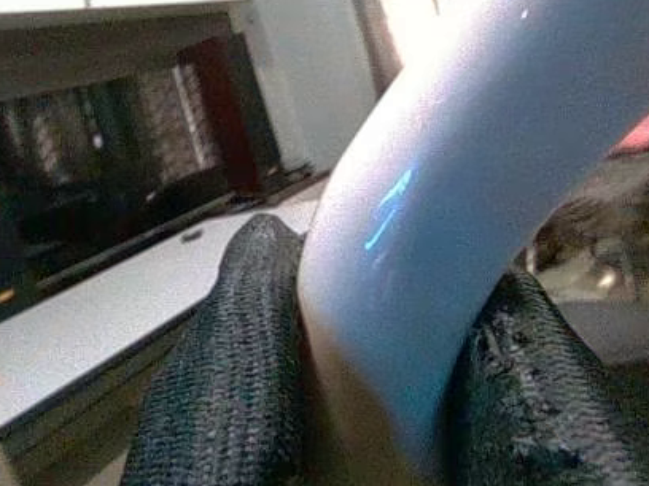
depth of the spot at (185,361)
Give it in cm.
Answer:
6.5 cm
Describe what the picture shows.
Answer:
Two dark ribbed gripper fingers hold a smooth, glossy, pale curved object in a room, with a white surface and a dark screen-like panel behind on the left.
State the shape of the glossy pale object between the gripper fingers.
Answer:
a thick, curved tube-like shape
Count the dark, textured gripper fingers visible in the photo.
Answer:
two
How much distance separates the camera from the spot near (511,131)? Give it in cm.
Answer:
6.5 cm
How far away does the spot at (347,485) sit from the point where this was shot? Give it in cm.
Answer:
7.7 cm
